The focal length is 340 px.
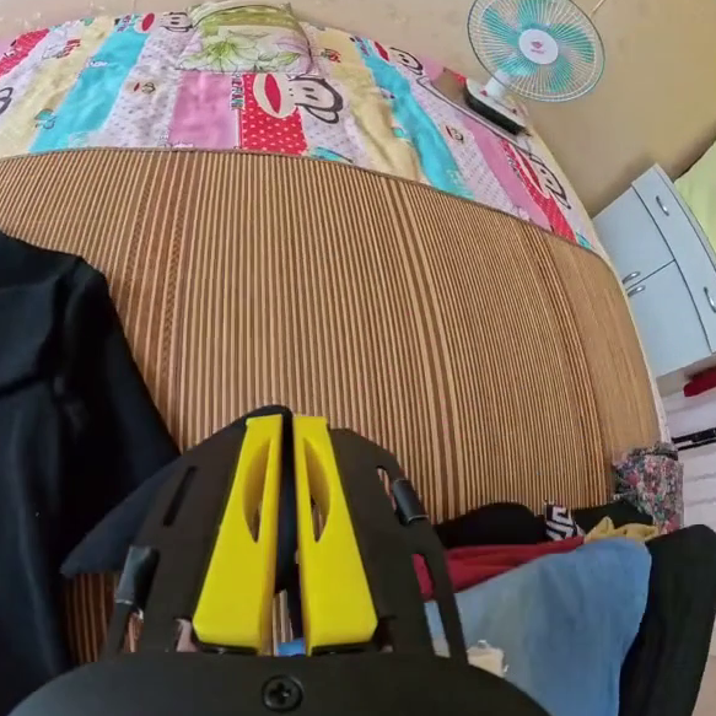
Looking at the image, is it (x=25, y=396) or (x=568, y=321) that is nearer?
(x=25, y=396)

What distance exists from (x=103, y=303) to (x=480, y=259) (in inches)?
25.09

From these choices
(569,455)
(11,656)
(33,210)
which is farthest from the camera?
(569,455)

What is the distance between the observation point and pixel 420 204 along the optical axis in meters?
0.656

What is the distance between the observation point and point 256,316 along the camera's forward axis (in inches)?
16.85

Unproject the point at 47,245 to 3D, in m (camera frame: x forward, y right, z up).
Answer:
(0.348, -0.417, 0.188)

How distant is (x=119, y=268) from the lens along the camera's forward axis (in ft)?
1.252

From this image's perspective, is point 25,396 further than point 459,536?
No

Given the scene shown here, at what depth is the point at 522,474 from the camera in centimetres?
51.3

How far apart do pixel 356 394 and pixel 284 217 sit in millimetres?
294

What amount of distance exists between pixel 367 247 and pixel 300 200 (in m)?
0.133

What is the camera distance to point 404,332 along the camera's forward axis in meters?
0.512

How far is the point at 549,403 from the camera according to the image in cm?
59.3

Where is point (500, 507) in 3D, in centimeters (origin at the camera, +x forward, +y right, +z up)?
(41.3, 19.5, -18.4)

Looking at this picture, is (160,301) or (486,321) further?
(486,321)

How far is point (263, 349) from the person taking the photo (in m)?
0.414

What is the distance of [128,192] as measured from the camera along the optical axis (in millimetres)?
433

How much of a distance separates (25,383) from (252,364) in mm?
266

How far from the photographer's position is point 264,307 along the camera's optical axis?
1.435 ft

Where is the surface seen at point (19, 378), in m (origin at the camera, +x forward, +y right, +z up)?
(0.245, -0.350, -0.003)

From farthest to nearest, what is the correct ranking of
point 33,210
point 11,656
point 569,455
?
point 569,455 → point 33,210 → point 11,656

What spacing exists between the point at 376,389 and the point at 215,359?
20.8 cm

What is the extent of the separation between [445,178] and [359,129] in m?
0.215
